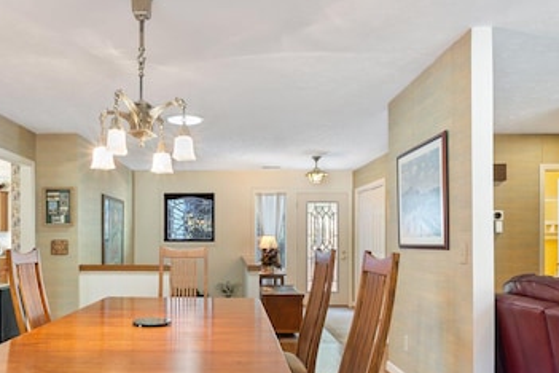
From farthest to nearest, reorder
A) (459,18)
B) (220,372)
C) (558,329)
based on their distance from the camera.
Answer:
(459,18), (558,329), (220,372)

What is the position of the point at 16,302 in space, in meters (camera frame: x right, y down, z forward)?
(-1.29, 0.56, 2.24)

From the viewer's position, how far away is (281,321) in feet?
18.0

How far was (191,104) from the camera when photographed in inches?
168

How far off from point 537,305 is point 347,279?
5817mm

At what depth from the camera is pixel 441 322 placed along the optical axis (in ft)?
10.7

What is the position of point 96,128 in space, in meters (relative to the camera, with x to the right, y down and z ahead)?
(-1.88, -0.58, 4.92)

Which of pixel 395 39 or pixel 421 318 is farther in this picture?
pixel 421 318

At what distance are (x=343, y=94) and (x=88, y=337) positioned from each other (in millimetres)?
2922

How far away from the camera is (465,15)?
2.80 m

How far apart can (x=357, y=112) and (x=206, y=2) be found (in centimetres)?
247

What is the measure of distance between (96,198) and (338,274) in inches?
168

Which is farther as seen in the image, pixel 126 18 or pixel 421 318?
pixel 421 318

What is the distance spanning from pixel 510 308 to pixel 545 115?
299 cm

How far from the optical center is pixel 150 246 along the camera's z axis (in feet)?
25.9

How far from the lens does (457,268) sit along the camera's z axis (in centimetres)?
305

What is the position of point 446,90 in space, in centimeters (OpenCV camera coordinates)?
(103, -59, 329)

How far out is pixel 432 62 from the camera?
11.4 ft

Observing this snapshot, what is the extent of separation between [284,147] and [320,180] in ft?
4.68

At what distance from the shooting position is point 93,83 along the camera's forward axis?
11.9 ft

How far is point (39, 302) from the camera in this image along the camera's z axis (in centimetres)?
258

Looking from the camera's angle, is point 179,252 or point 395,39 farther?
point 179,252

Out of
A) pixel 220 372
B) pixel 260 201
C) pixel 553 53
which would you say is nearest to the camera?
pixel 220 372
